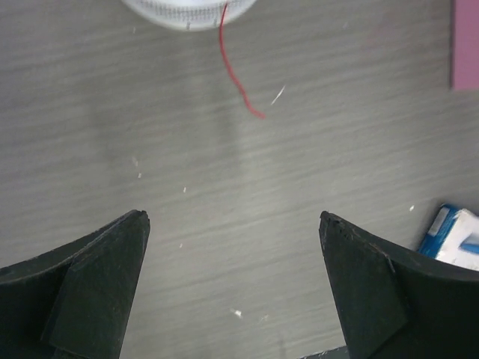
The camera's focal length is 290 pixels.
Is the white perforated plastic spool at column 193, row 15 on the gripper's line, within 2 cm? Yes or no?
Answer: No
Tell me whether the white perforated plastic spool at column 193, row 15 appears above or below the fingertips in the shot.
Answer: Above
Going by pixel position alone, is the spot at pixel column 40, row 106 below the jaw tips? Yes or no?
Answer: No
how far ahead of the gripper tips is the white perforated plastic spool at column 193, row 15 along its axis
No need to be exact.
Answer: 26 cm
